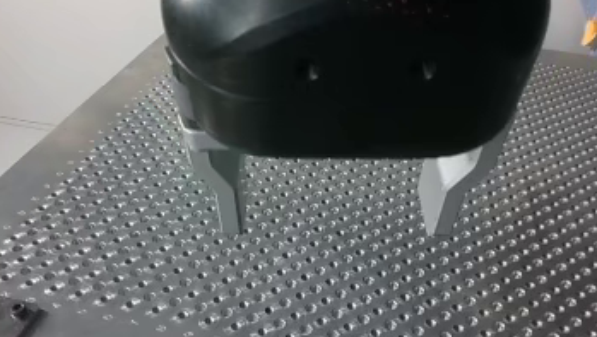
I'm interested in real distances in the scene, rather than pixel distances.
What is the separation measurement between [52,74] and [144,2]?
459mm

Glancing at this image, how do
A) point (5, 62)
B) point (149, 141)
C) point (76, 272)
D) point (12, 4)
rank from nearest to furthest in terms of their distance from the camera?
point (76, 272) < point (149, 141) < point (12, 4) < point (5, 62)

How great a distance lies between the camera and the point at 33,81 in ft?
5.731

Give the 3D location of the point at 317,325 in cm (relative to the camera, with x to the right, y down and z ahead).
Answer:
(1.4, 11.5, 37.5)

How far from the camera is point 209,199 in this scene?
19.05 inches

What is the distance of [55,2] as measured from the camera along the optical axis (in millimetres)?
1555

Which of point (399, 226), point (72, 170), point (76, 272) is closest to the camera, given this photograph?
point (76, 272)

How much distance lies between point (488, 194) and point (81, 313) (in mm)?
386

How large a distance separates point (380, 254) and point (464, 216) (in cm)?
10.3

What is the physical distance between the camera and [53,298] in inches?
14.88

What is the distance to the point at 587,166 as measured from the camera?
0.575 meters

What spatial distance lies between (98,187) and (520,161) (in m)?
0.441

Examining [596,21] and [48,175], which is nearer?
[48,175]

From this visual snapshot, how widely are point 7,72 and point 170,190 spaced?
5.067 feet

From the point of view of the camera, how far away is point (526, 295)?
41.3 cm

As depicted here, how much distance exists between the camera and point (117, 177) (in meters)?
0.502

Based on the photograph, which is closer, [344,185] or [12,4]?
[344,185]

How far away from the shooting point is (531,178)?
54.9 centimetres

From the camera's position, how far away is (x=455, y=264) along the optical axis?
43.7cm

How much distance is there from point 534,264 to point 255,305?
244 mm

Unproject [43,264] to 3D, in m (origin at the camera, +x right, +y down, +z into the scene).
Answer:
(-0.200, 0.075, 0.406)

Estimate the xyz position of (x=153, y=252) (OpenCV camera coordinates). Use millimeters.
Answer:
(-119, 69, 423)

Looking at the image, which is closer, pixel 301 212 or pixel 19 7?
pixel 301 212
